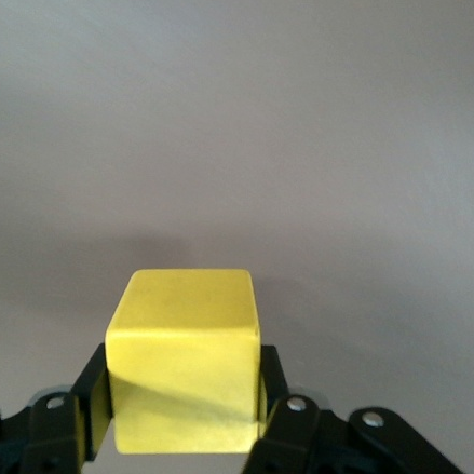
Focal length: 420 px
Input: Before the grasp: does the yellow block fit within a 71 mm grip aperture? Format: JSON
Output: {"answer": true}
Input: Checking: how far is the yellow block from my camera right now in mm? Format: JSON
Output: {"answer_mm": 129}
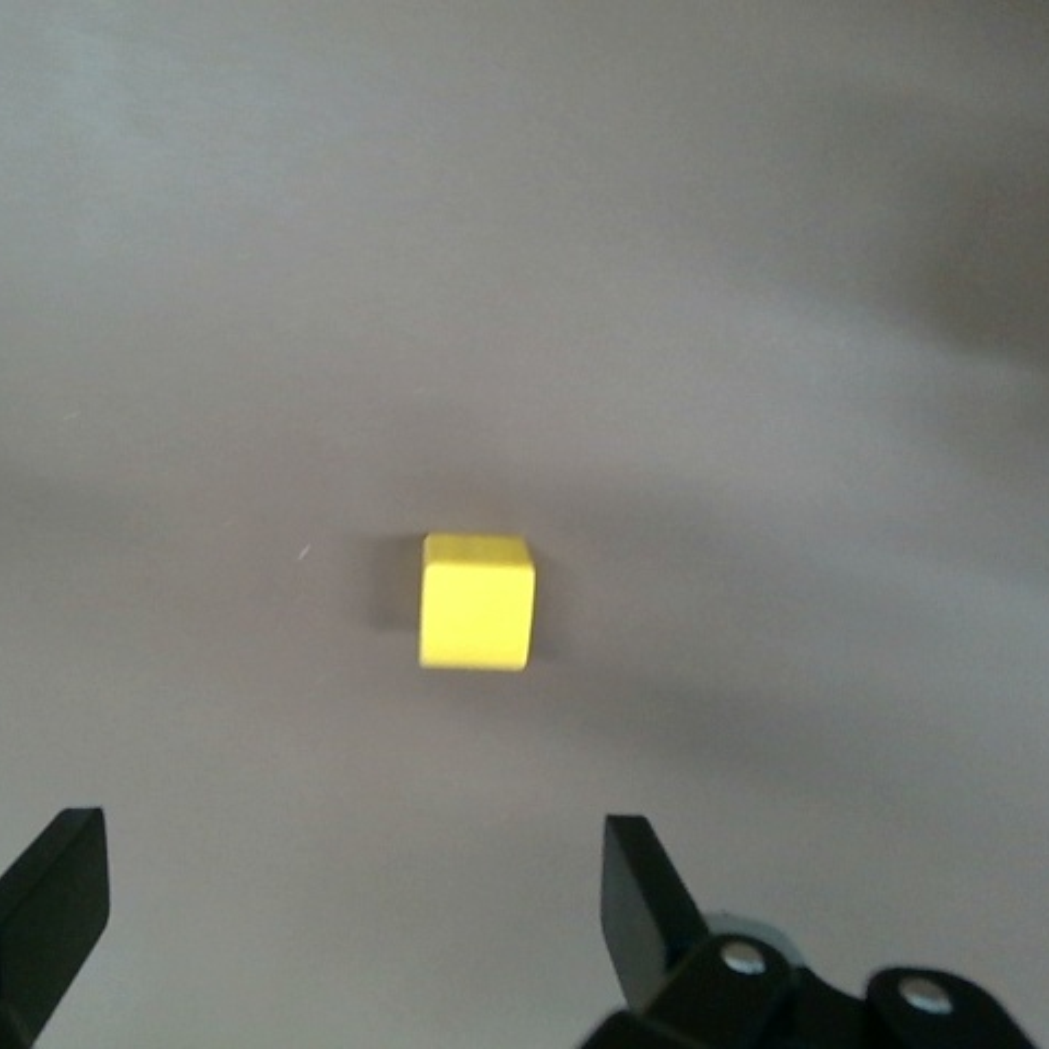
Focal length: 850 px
Input: Checking: how far is the yellow block from my camera right now in mm? Format: JSON
Output: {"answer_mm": 378}
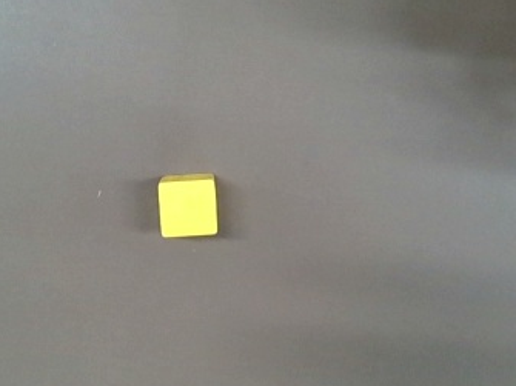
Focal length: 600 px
Input: Checking: how far is the yellow block from my camera right now in mm? Format: JSON
Output: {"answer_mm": 518}
